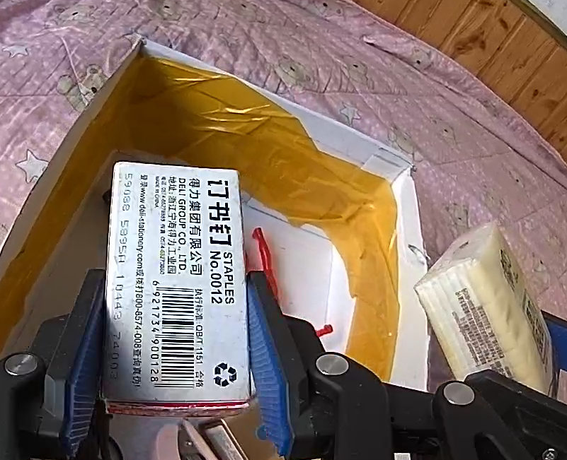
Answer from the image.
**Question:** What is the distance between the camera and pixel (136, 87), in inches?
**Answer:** I'd estimate 11.3 inches.

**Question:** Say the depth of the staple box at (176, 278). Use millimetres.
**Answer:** About 109 millimetres from the camera.

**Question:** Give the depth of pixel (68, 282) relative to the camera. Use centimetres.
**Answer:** Maybe 27.5 centimetres.

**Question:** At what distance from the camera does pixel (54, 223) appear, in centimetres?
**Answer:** About 23.8 centimetres.

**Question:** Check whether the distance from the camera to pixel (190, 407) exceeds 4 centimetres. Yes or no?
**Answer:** Yes.

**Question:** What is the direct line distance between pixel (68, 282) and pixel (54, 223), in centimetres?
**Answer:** Just about 5.6 centimetres.

